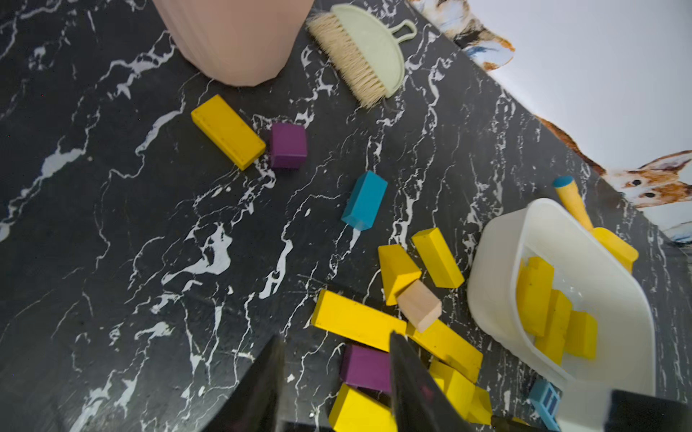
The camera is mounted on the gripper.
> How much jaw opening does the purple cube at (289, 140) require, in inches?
The width across the purple cube at (289, 140) works out to 1.2 inches.
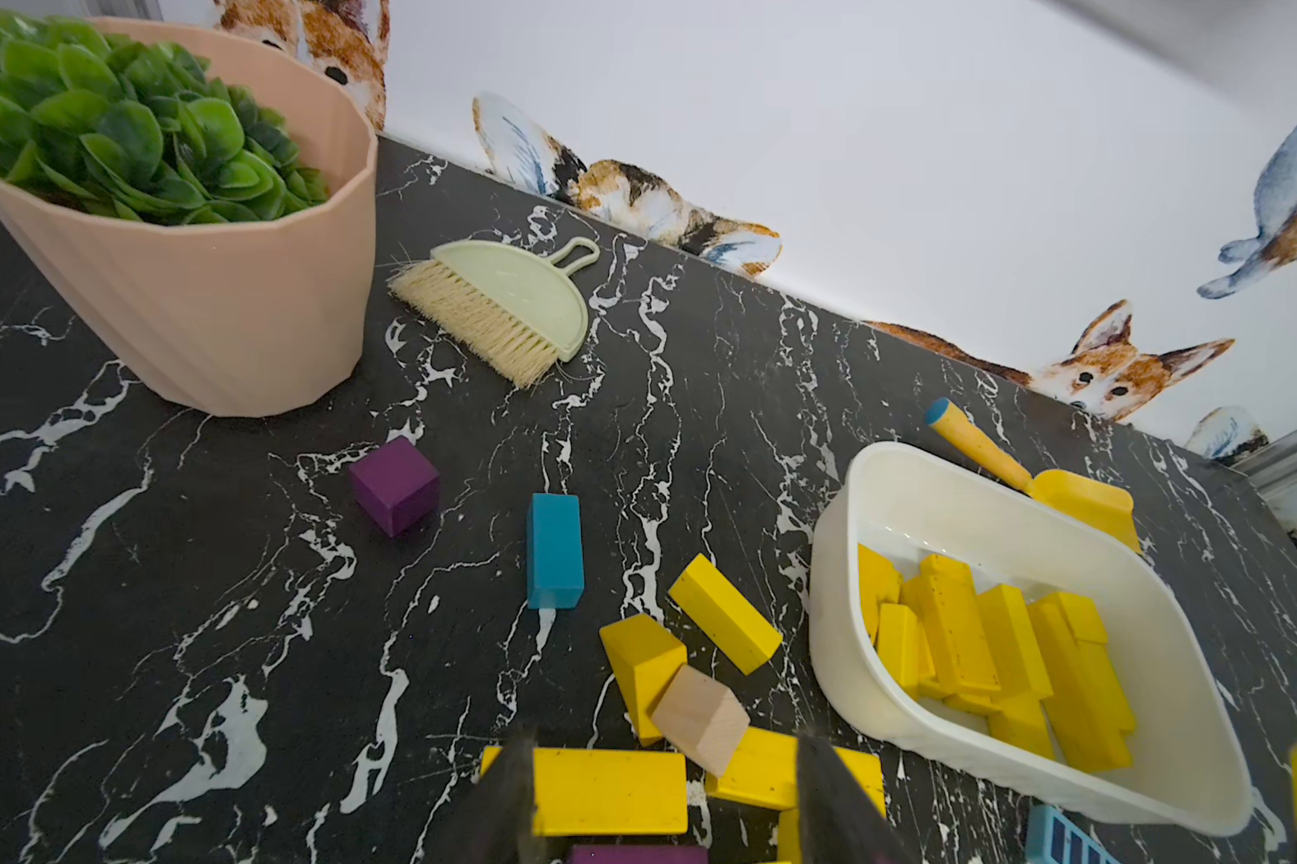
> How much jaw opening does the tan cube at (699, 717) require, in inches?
The width across the tan cube at (699, 717) works out to 1.6 inches.
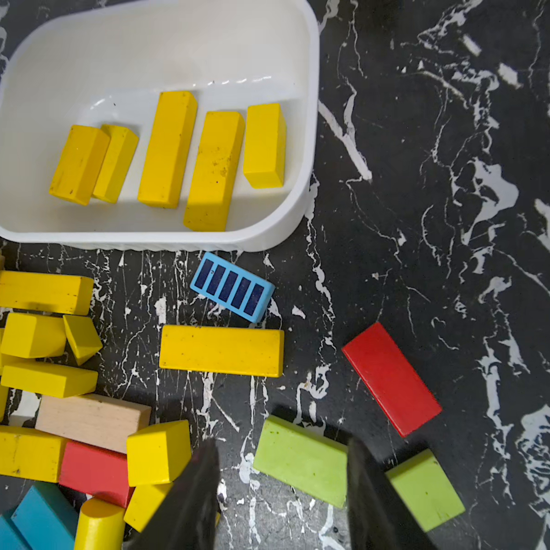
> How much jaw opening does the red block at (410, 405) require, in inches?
The width across the red block at (410, 405) works out to 1.1 inches.
